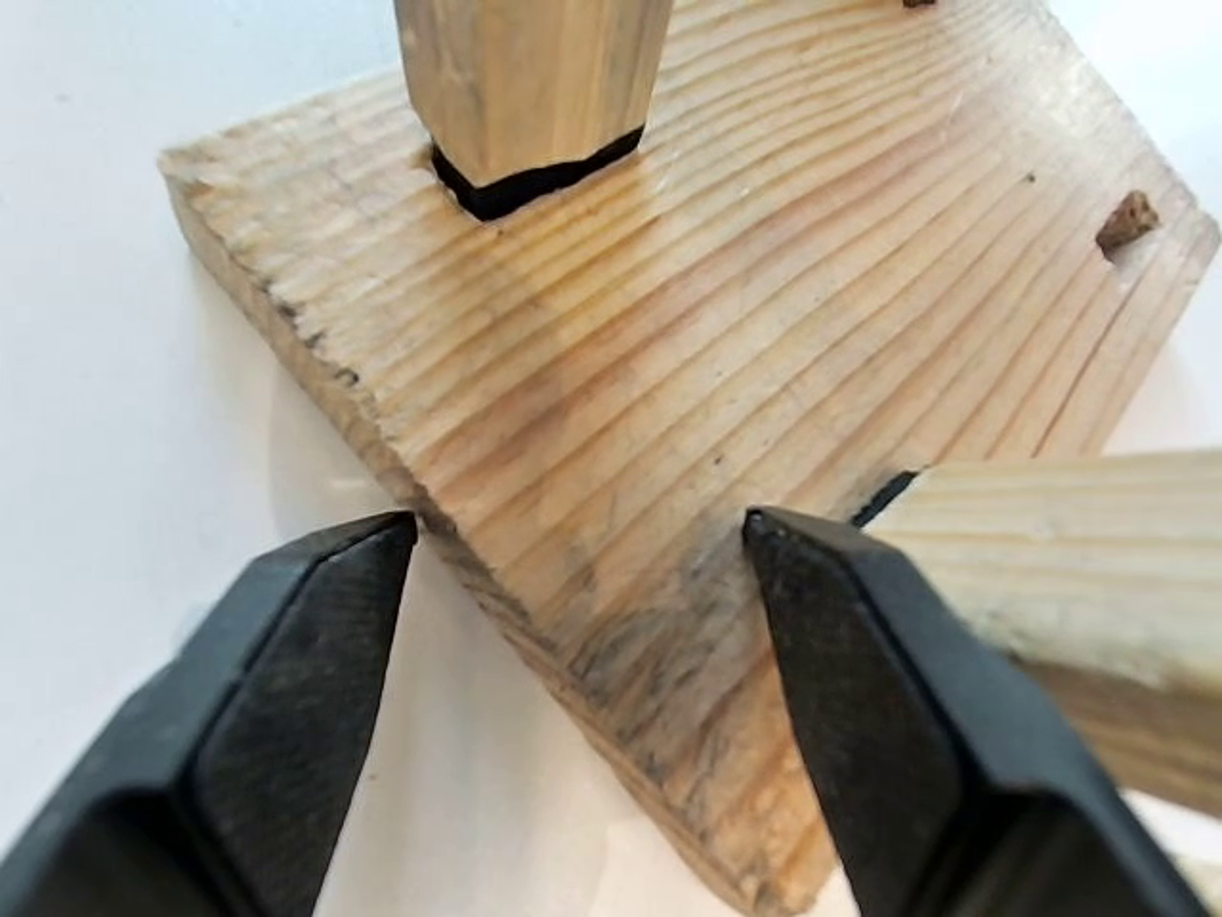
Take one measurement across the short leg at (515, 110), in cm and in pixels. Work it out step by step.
Physical size ≈ 4.3 cm
Edge pixels: (417, 110), (648, 110)
Size in the image = 648 − 417 = 231 px
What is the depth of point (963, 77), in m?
0.170
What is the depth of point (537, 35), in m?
0.083
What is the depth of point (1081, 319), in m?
0.156
